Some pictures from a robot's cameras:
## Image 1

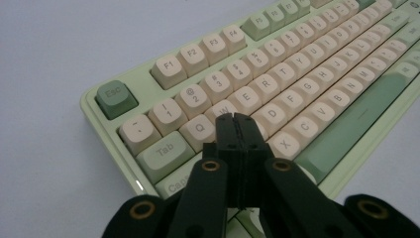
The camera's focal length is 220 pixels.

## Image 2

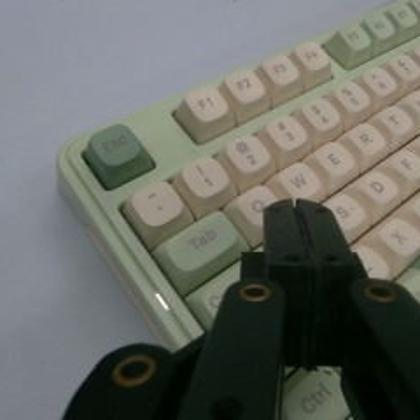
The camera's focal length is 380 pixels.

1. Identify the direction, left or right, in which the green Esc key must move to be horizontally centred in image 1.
right
